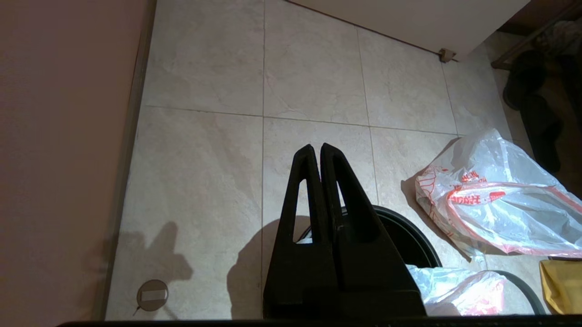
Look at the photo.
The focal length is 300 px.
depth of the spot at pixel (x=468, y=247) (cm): 74.0
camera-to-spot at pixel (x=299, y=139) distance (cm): 80.1
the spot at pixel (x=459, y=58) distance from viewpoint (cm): 101.7
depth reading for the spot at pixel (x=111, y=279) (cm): 59.5
